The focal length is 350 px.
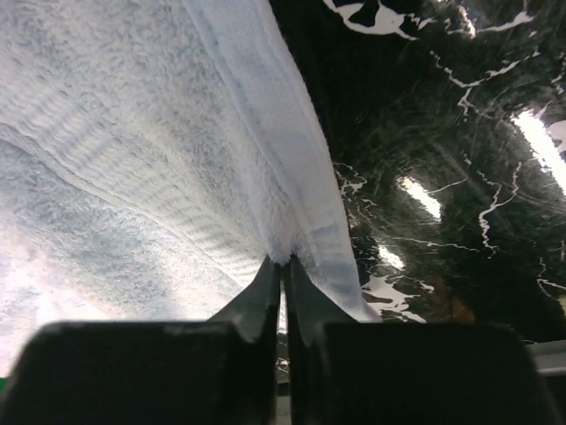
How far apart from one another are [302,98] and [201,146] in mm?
35

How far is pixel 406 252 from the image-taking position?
13.5 cm

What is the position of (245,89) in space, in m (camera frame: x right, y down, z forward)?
(-0.011, -0.032, 0.089)

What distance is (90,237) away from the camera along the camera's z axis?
0.15 meters

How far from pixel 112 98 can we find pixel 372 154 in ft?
0.24

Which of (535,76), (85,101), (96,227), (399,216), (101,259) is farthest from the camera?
(101,259)

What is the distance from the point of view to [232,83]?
8.8 centimetres

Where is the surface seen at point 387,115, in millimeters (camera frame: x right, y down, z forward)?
(26, -26, 89)

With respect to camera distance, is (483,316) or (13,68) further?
(483,316)

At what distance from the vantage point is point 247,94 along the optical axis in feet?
0.29

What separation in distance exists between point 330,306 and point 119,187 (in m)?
0.09

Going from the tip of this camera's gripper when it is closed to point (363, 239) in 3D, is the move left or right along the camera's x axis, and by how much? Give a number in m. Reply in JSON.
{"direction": "right", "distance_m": 0.031}

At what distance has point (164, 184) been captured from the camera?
119mm

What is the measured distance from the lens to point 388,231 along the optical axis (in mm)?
126

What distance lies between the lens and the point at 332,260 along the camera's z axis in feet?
0.46

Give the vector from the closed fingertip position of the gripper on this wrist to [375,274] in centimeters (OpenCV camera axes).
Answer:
(4.0, 0.6, 0.0)

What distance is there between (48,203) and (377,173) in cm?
12.5

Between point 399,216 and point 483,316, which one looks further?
point 483,316

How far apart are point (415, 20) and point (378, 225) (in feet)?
0.23

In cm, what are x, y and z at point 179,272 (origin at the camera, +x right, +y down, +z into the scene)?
(-5.2, 2.7, 16.7)

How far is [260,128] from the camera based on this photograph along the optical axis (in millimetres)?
98

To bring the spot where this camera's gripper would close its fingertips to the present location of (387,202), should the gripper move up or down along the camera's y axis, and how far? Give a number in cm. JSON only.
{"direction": "up", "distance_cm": 2.4}

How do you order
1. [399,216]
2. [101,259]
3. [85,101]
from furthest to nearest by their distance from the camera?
1. [101,259]
2. [399,216]
3. [85,101]

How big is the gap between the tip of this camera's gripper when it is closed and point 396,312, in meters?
0.07

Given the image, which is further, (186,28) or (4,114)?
(4,114)

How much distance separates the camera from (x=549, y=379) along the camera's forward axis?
215mm

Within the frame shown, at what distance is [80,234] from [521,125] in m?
0.17
